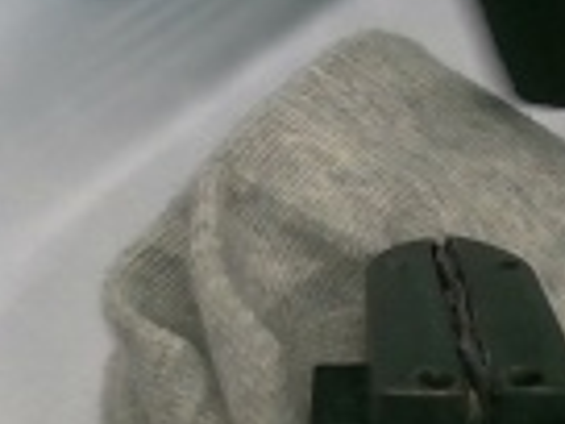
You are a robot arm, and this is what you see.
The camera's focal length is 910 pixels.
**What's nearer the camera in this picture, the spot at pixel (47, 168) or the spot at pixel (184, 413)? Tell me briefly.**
The spot at pixel (184, 413).

